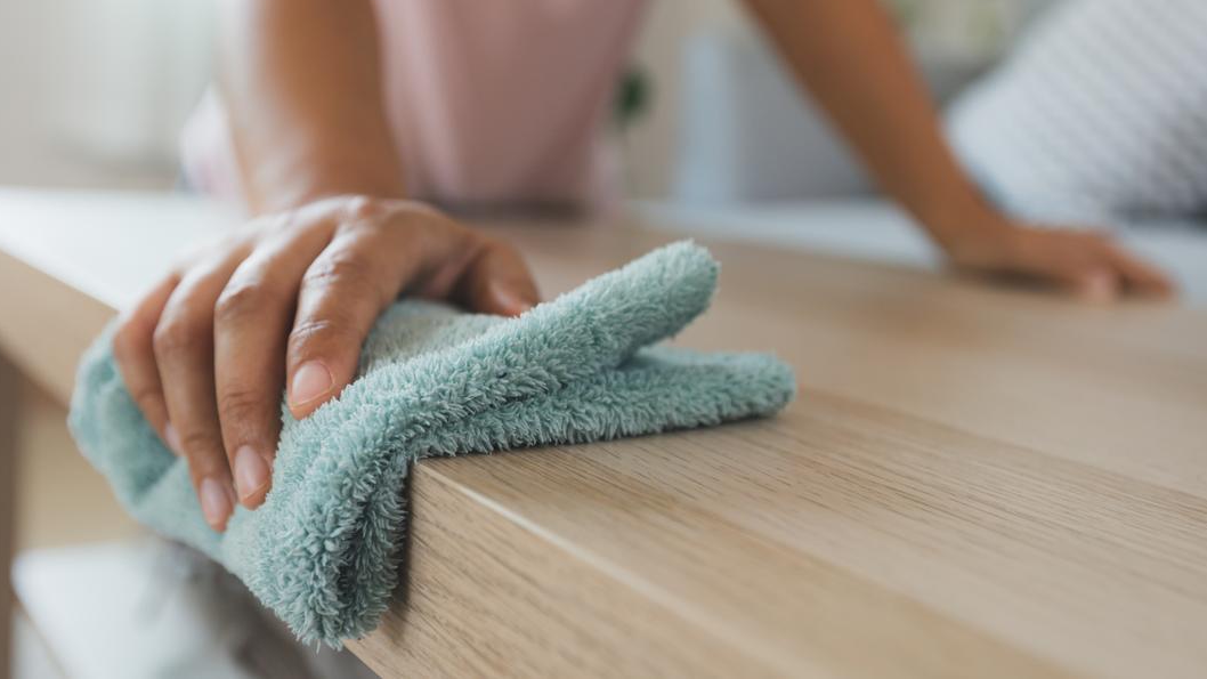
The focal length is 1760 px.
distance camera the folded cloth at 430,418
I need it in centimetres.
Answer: 50.8cm
